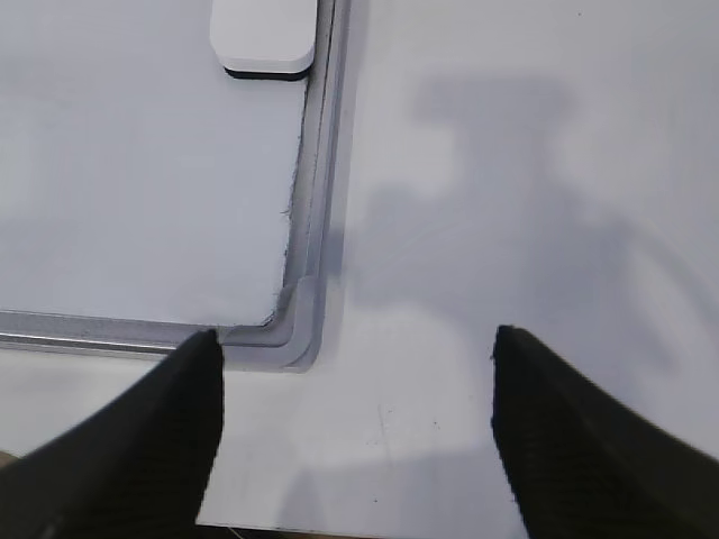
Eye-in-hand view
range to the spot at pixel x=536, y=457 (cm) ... 9.7
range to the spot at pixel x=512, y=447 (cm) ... 10.9
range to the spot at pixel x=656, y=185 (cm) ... 32.6
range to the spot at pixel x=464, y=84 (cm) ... 35.2
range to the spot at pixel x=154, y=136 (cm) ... 32.6
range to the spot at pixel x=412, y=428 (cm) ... 27.1
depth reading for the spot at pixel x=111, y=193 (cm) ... 31.0
